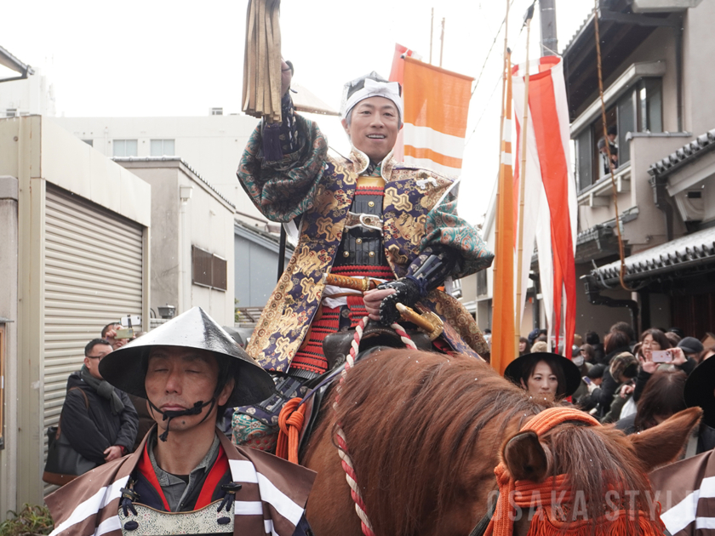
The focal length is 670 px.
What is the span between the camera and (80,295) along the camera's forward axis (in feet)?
30.1

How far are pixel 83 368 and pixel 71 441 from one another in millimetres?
725

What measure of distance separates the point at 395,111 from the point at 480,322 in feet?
84.1

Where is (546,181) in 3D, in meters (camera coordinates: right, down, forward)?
(1.98, -0.91, 7.05)

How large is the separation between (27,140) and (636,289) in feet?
28.6

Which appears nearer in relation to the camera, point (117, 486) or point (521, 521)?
point (521, 521)

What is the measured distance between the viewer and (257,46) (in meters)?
2.70

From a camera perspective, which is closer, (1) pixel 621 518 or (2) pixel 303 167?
(1) pixel 621 518

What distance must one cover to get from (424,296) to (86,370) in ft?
14.9

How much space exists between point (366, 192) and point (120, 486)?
195 centimetres

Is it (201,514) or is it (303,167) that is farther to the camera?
(303,167)

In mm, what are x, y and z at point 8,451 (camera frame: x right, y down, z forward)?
(-3676, 1930, 7074)

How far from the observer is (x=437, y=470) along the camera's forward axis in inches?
80.0

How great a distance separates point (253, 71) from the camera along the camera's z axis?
107 inches

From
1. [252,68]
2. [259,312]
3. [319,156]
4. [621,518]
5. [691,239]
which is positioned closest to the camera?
[621,518]

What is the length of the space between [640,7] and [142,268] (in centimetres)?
933

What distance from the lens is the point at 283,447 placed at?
2.84 metres

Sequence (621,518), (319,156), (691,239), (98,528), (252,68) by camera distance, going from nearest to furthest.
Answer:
(621,518) < (98,528) < (252,68) < (319,156) < (691,239)

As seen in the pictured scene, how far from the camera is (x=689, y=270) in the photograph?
885 cm

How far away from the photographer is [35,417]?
7.39m

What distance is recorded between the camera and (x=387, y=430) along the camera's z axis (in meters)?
2.19

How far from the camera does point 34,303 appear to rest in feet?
24.7

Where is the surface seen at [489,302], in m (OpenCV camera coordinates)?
(5.28, 1.37, 26.81)
